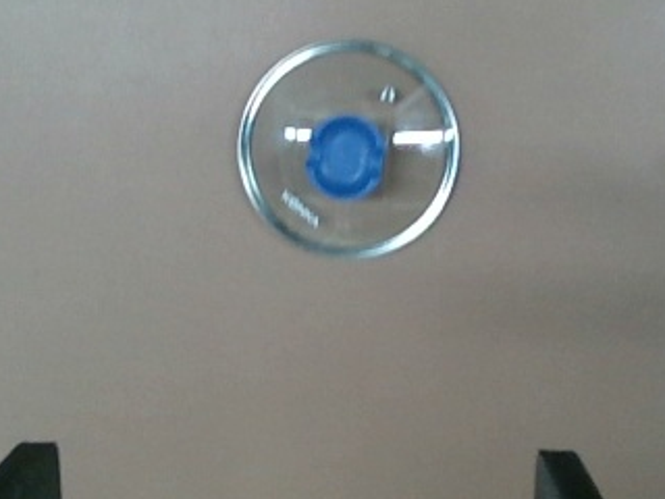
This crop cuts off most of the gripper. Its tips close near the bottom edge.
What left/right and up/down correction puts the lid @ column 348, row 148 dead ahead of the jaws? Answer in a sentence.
Shift 0.009 metres right and 0.057 metres up.
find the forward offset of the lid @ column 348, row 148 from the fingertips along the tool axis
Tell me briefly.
Estimated 0.421 metres.
